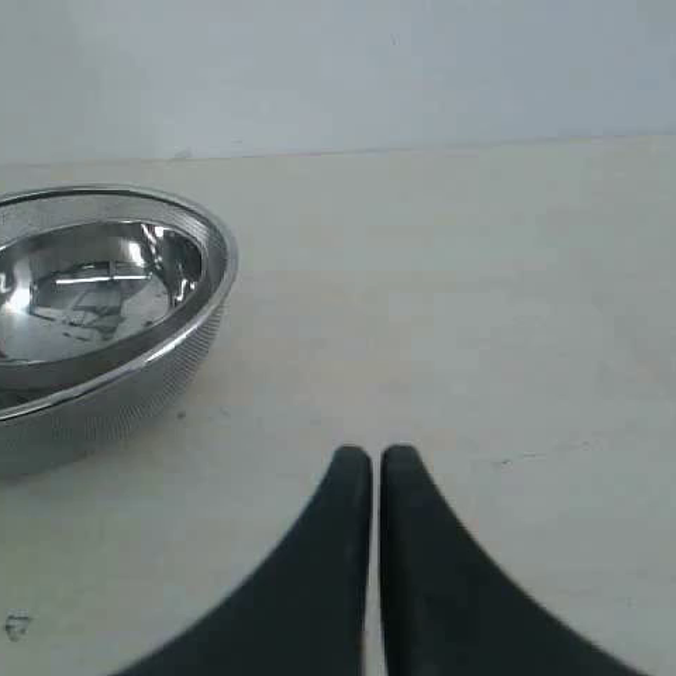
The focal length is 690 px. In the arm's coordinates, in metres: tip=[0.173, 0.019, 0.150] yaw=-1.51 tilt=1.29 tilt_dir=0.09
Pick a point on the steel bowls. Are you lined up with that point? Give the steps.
Steel bowls: pixel (66, 323)
Where the gripper would land, going straight down: below the picture
Gap right in the picture ~ -0.193 m
Gap up in the picture ~ 0.237 m
Picture right, in the arm's axes = (cos(yaw), sin(yaw)) = (cos(-1.51), sin(-1.51)) = (0.061, -0.998)
Picture up, in the arm's axes = (-sin(yaw), cos(yaw)) = (0.998, 0.061)
Move = gap right * picture right + gap up * picture up = -0.193 * (0.061, -0.998) + 0.237 * (0.998, 0.061) = (0.225, 0.207) m
Target = tip + move = (0.173, 0.019) + (0.225, 0.207) = (0.398, 0.226) m
Length of the move = sqrt(0.225**2 + 0.207**2) = 0.306 m
Lined up (within 0.02 m)? 0.306 >= 0.02, so no
